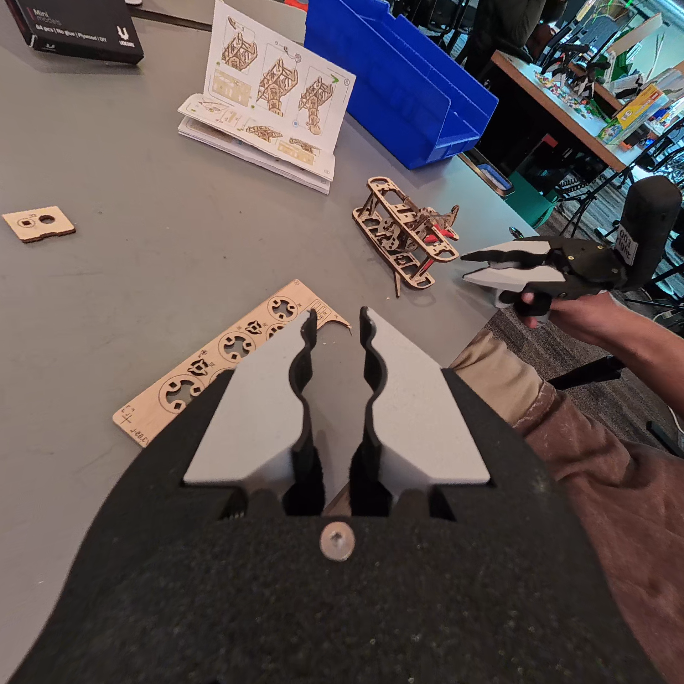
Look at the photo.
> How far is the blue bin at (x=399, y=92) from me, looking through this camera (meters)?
0.409
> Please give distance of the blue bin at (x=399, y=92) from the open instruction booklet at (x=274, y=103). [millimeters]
185
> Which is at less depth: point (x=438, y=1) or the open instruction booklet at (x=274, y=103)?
open instruction booklet at (x=274, y=103)
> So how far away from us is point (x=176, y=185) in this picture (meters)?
0.260
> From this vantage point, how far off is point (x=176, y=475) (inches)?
2.5
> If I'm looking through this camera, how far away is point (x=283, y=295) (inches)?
9.6
